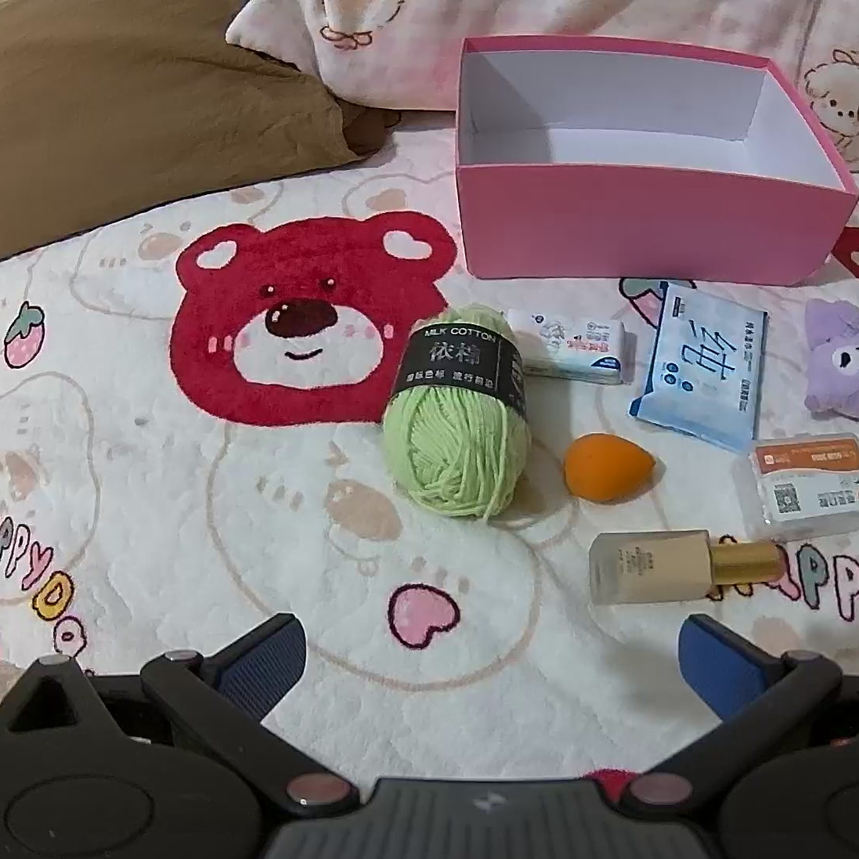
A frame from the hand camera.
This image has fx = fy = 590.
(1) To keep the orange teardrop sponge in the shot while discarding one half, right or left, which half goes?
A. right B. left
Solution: B.
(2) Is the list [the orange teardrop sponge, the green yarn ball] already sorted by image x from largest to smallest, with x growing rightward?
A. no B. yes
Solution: B.
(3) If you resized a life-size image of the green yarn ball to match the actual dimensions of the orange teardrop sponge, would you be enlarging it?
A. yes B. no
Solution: B.
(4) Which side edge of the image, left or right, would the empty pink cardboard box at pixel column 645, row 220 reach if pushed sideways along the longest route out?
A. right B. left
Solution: B.
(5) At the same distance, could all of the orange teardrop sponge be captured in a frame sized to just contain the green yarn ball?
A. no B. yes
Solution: B.
